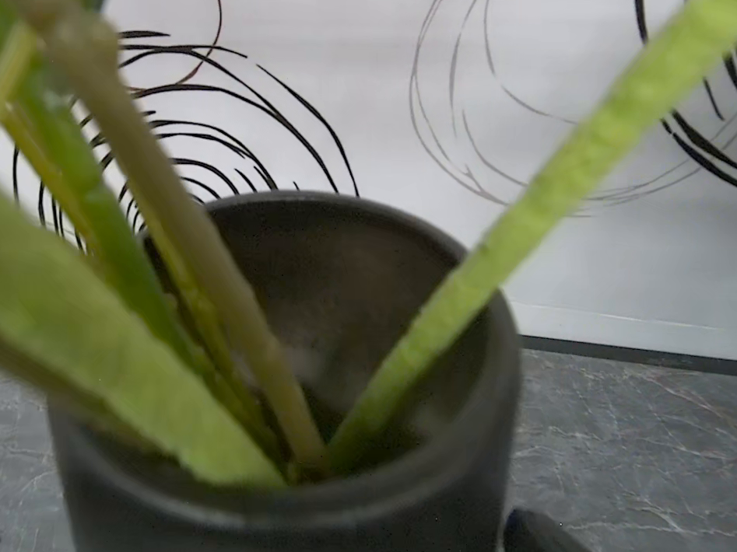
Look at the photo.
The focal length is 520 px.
The point at column 700, row 242 is at a depth of 41.2 cm.
Of the point at column 473, row 532 and the point at column 349, row 82, nearest the camera position is the point at column 473, row 532.
The estimated depth of the point at column 710, row 141 from the camera is 37.9 cm.
From the look of it, the point at column 709, row 419 is 37.9 cm from the camera.
Relative to the camera, the point at column 131, row 16 sits at a depth of 34.2 cm.
